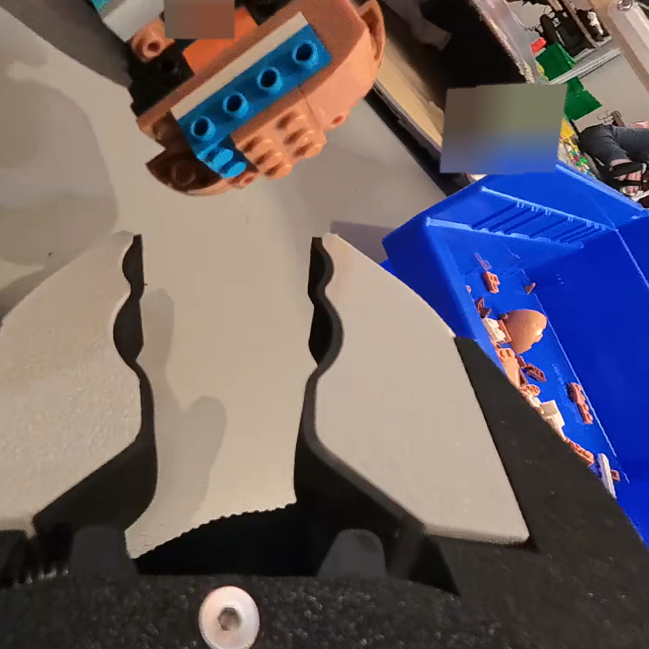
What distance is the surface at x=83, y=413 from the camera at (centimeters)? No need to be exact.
roughly 7 centimeters

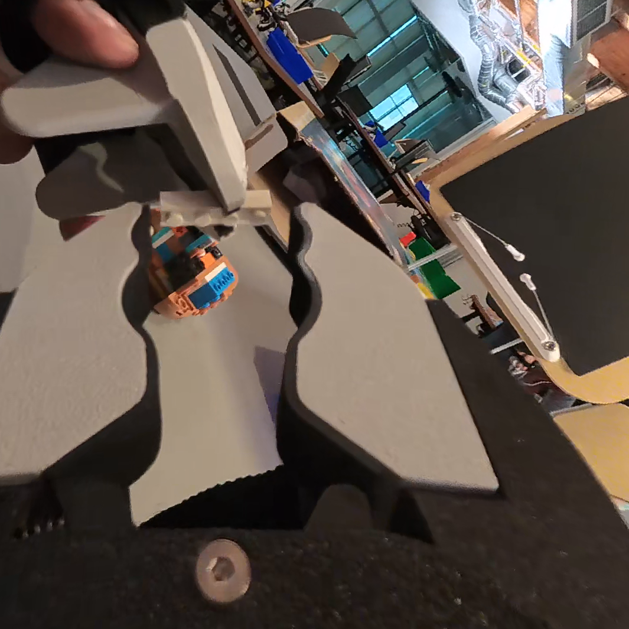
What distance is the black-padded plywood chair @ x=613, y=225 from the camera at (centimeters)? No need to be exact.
roughly 66 centimeters

